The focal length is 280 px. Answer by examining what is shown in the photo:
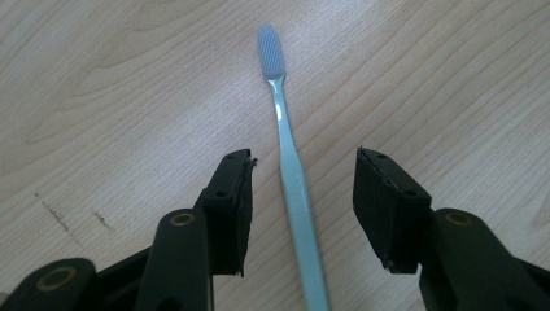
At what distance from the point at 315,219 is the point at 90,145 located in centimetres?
13.9

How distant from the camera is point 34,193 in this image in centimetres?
16.8

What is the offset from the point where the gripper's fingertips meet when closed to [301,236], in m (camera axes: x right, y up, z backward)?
(0.005, -0.038, -0.045)

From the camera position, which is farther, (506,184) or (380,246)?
(506,184)

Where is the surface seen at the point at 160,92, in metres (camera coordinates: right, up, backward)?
(-0.066, 0.036, -0.160)

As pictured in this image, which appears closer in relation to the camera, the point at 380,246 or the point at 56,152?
the point at 380,246

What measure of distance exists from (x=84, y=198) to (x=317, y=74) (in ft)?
0.508

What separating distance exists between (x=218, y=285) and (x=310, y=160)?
0.094m

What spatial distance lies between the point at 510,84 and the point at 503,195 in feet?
0.200

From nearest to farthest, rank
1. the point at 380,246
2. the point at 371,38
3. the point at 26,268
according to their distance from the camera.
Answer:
the point at 380,246, the point at 371,38, the point at 26,268

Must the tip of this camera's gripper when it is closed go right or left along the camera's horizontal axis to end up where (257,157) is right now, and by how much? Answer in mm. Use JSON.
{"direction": "left", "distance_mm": 20}

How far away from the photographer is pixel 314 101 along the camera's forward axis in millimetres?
157

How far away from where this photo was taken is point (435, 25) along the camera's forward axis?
151mm

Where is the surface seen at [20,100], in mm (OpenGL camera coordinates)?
(-149, 32, -164)

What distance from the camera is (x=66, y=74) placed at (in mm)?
161

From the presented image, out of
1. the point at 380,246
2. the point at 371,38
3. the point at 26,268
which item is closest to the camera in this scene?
the point at 380,246

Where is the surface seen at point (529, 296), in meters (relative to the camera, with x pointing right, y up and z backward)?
(0.044, -0.024, -0.048)

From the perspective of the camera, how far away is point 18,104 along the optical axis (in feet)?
0.538

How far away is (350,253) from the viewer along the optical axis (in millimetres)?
163

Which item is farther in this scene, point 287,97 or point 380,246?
point 287,97

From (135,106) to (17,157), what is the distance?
7.9cm

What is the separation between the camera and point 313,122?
158mm

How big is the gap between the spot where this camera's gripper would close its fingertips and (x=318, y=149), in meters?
0.049

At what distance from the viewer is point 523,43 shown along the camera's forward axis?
0.150m

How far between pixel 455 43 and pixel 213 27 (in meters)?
0.133

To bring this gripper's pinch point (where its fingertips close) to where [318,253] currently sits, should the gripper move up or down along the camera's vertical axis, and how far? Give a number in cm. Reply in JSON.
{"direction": "down", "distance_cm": 4.8}

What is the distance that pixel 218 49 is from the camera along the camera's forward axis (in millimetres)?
157
